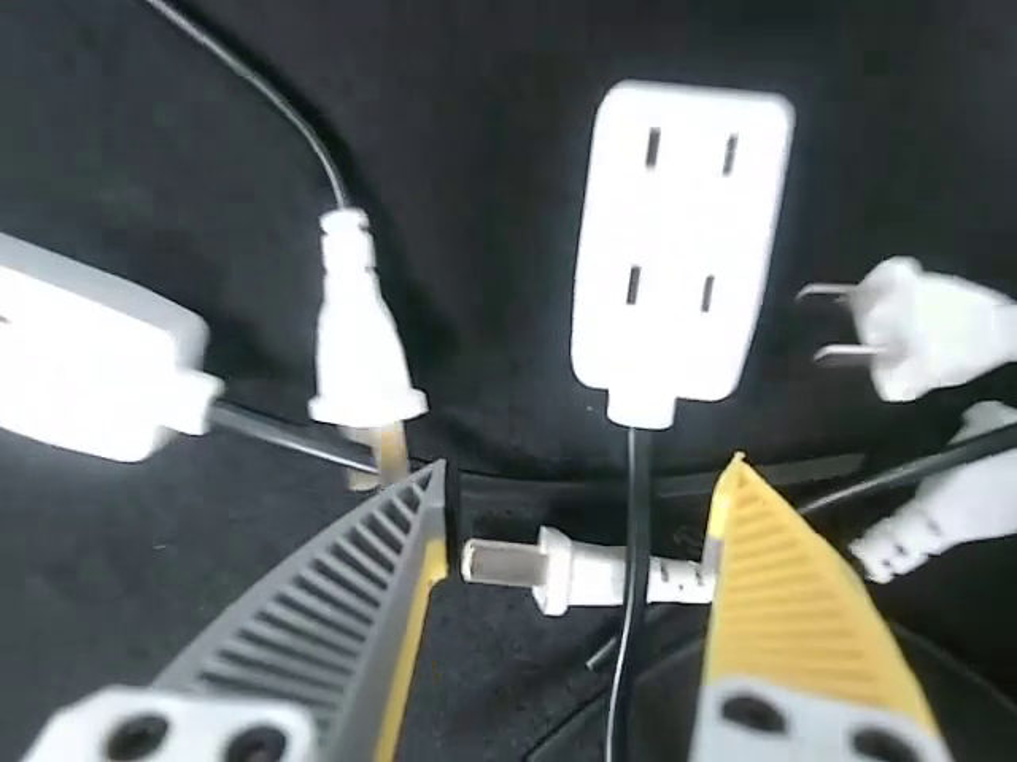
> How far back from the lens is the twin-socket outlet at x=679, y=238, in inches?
4.6 inches
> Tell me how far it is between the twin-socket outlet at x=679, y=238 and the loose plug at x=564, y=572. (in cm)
6.8 centimeters
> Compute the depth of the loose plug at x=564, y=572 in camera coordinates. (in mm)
142 millimeters
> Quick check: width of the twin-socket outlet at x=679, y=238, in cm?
3.0 centimeters
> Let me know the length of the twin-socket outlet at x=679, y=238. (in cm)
5.6 centimeters
